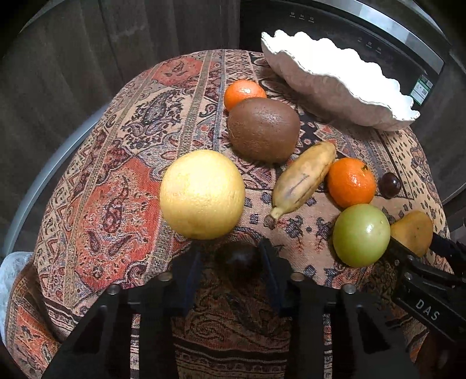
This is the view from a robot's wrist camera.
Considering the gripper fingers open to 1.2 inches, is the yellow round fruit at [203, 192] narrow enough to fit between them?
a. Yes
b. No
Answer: b
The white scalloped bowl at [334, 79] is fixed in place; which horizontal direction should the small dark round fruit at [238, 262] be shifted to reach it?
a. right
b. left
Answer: a
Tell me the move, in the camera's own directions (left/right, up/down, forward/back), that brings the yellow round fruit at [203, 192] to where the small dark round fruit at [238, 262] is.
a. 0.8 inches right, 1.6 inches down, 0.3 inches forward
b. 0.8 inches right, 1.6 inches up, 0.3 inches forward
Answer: a
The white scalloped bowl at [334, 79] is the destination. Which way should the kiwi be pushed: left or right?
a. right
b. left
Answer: a
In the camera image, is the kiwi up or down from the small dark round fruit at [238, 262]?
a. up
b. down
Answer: a
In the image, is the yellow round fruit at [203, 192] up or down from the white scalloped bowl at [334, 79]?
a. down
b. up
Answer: a
